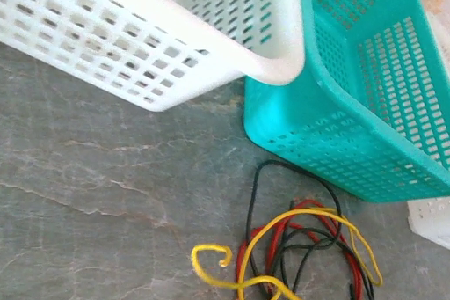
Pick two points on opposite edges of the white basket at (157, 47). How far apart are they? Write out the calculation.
Actual size ≈ 16.0 cm
Edge pixels: (15, 48), (302, 48)
Apparent size = 302 - 15 = 287 px
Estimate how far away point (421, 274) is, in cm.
41.6
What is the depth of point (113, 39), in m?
0.17
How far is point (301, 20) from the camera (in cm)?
20.5
